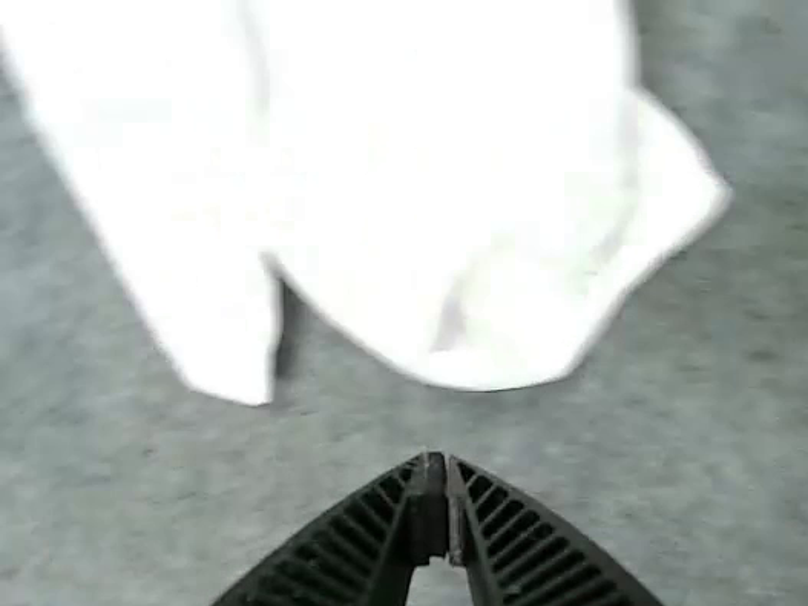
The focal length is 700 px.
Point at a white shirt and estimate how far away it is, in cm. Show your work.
Pixel: (416, 184)
Edge pixels: (77, 202), (725, 202)
Size in pixels = 725 − 77 = 648 px
Real size ≈ 20.5 cm
Distance = focal length × real size / size in pixels = 700 × 20.5 / 648 = 22.1 cm
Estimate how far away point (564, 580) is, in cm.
9.5
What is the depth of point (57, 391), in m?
0.24
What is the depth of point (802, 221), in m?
0.22
